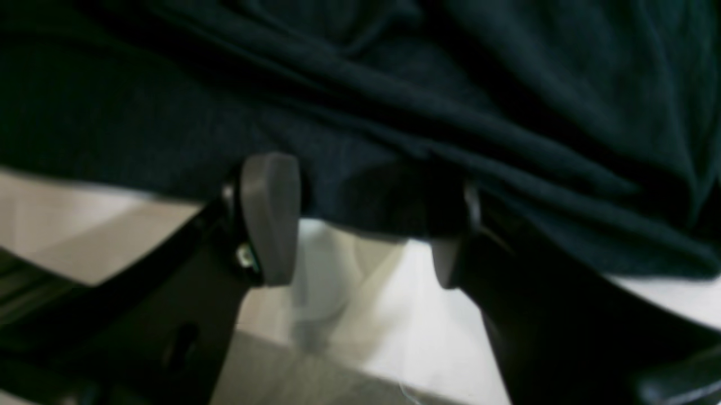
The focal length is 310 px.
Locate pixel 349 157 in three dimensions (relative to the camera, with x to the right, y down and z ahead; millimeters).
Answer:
(-4, -17, 114)

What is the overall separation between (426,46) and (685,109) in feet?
0.32

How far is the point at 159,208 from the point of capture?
0.380ft

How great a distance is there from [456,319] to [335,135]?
9.2cm

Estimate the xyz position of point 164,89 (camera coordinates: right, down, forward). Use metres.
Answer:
(-0.070, -0.040, 0.109)

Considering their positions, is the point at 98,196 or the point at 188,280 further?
the point at 98,196

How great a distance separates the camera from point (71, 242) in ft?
0.38

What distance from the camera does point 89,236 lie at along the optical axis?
11.6cm

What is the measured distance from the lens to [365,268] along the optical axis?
0.409 feet

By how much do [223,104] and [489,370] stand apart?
0.506 ft

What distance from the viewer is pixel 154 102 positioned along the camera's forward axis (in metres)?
0.11

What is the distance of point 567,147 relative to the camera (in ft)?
0.37

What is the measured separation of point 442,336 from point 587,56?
0.393ft

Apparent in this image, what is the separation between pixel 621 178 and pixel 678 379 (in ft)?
0.32

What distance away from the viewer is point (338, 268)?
0.12 metres

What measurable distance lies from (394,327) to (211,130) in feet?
0.35

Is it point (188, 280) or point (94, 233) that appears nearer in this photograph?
point (188, 280)

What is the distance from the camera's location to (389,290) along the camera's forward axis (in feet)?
0.42

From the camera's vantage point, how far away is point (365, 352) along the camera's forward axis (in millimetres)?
132

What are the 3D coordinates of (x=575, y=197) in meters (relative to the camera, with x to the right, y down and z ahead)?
(0.079, -0.002, 0.113)

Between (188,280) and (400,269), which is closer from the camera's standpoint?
(188,280)
